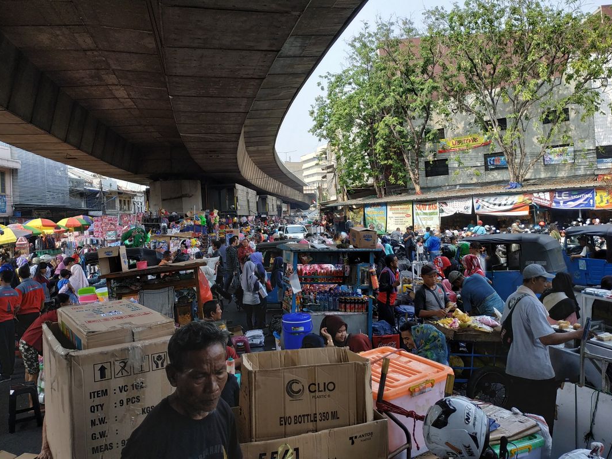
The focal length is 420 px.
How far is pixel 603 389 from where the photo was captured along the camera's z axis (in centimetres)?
337

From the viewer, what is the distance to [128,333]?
228cm

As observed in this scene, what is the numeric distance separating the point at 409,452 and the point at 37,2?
7.11m

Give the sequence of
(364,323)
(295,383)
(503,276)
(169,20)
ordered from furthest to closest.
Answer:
(503,276) > (364,323) > (169,20) > (295,383)

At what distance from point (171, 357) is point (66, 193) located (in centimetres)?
4234

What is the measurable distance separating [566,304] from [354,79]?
2846cm

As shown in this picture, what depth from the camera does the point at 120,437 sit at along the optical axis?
2147 mm

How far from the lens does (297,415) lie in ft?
8.46

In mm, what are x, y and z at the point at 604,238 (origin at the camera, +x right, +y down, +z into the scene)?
(8225, 245, 11801)

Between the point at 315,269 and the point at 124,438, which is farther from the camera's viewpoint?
the point at 315,269

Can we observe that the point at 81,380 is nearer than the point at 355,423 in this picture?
Yes

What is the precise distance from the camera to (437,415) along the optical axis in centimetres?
254

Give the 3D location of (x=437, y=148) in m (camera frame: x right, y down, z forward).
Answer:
(9.87, -6.11, 31.82)

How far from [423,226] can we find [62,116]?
831 inches

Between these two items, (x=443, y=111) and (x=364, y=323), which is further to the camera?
(x=443, y=111)

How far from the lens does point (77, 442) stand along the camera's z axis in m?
2.02

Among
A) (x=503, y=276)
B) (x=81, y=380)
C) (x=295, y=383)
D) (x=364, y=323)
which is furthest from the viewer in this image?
(x=503, y=276)

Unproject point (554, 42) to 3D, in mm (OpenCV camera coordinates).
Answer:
(13992, -10529, 24032)

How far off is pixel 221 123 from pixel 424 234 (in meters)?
14.4

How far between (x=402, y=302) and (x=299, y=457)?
7170 mm

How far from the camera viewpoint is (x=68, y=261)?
10.7 meters

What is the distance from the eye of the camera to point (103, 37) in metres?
6.61

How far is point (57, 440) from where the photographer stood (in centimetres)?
227
